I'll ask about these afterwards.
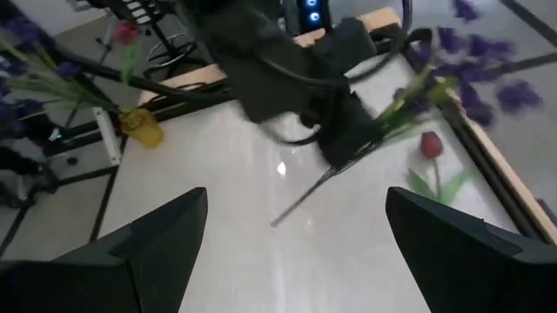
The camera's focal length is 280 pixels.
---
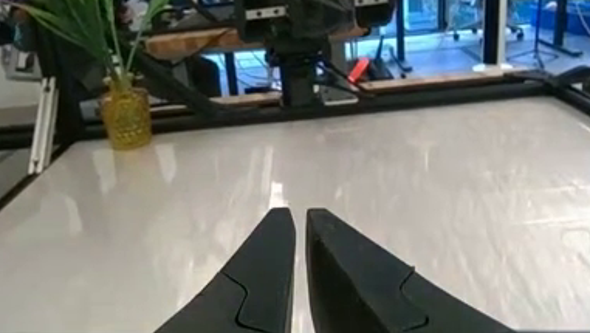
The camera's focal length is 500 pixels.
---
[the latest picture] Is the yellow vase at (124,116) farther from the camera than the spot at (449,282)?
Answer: Yep.
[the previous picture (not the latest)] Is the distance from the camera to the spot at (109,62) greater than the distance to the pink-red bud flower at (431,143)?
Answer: Yep.
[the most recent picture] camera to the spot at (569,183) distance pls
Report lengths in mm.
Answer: 497 millimetres from the camera.
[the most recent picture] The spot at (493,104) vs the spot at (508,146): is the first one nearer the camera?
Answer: Nope.
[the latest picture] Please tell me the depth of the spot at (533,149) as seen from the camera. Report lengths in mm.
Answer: Roughly 577 millimetres.
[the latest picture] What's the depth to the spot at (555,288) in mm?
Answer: 361 millimetres from the camera.
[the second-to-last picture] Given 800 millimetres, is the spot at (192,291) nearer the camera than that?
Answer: Yep.
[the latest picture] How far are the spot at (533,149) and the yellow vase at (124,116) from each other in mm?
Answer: ~522 millimetres
